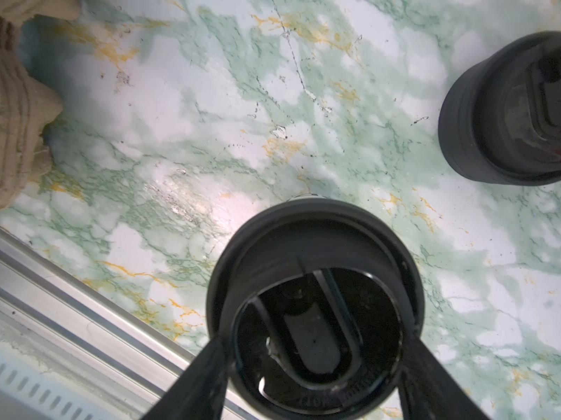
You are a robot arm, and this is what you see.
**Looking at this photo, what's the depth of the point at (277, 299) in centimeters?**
8.2cm

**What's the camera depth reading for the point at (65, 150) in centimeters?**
20.6cm

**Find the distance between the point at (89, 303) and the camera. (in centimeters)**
23.3cm

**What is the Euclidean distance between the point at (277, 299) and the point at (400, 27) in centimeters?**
19.7cm

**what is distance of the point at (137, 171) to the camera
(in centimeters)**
20.4cm

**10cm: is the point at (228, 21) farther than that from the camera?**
yes

